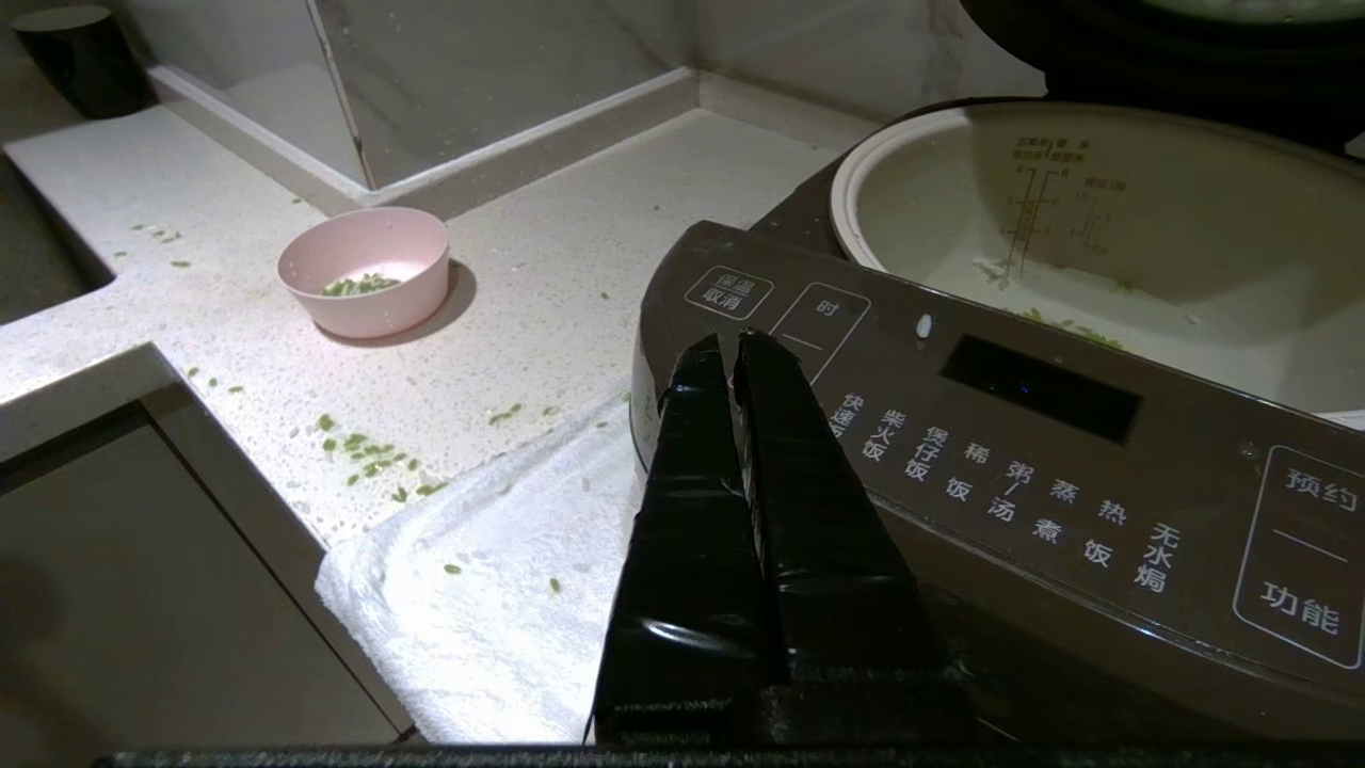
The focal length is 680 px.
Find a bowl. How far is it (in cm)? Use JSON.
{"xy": [381, 241], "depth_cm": 54.5}
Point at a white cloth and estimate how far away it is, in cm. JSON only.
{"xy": [481, 641], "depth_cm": 32.1}
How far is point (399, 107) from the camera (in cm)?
55.0
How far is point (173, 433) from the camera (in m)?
0.552
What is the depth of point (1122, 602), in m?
0.132
